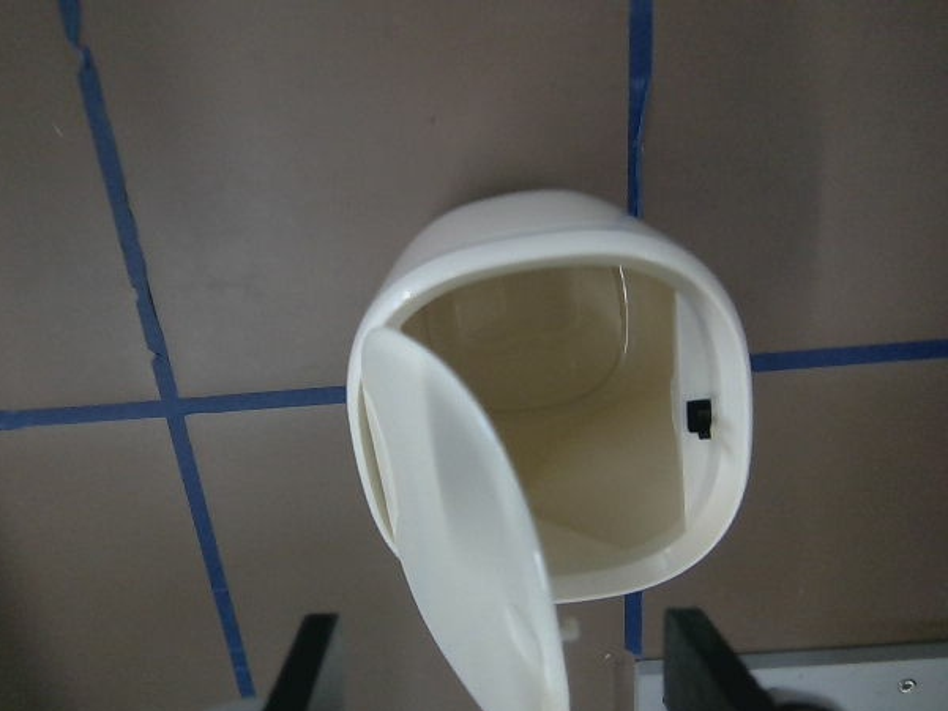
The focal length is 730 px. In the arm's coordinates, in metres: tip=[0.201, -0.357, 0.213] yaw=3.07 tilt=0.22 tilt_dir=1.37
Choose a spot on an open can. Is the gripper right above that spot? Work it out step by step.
Open can: pixel (600, 424)
Going straight down, the gripper lands at: (496, 559)
Error right in the image ~ 0.055 m
Error up in the image ~ -0.025 m (measured parallel to the ground, though from here the point appears above the landing spot)
Image right, in the arm's axes = (cos(yaw), sin(yaw)) = (cos(3.07), sin(3.07)) = (-0.997, 0.072)
Image up, in the arm's axes = (-sin(yaw), cos(yaw)) = (-0.072, -0.997)
Move = error right * image right + error up * image up = 0.055 * (-0.997, 0.072) + (-0.025) * (-0.072, -0.997) = (-0.053, 0.029) m
Goal = tip + move = (0.201, -0.357) + (-0.053, 0.029) = (0.148, -0.328) m
Distance to move = sqrt((-0.053)**2 + 0.029**2) = 0.060 m
Lined up (within 0.02 m)? 0.060 >= 0.02, so no
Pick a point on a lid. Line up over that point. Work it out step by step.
Lid: pixel (469, 552)
Going straight down, the gripper lands at: (496, 559)
Error right in the image ~ -0.007 m
Error up in the image ~ -0.004 m
Image right, in the arm's axes = (cos(yaw), sin(yaw)) = (cos(3.07), sin(3.07)) = (-0.997, 0.072)
Image up, in the arm's axes = (-sin(yaw), cos(yaw)) = (-0.072, -0.997)
Move = error right * image right + error up * image up = -0.007 * (-0.997, 0.072) + (-0.004) * (-0.072, -0.997) = (0.007, 0.003) m
Goal = tip + move = (0.201, -0.357) + (0.007, 0.003) = (0.208, -0.354) m
Distance to move = sqrt(0.007**2 + 0.003**2) = 0.008 m
Already lined up (within 0.02 m)? 0.008 < 0.02, so yes
